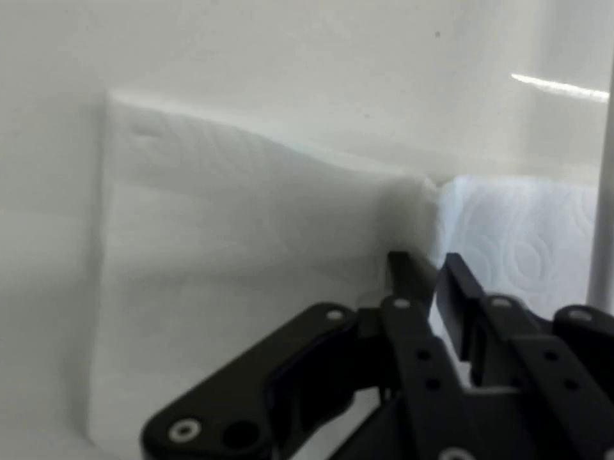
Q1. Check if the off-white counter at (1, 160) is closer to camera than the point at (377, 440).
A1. no

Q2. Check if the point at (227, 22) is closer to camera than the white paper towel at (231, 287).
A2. yes

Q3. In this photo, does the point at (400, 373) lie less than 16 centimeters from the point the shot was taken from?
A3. yes

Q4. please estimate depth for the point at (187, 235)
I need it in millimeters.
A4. 184 millimeters

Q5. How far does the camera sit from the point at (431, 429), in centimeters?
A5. 7.4 centimeters

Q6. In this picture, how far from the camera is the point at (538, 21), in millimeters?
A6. 159 millimeters

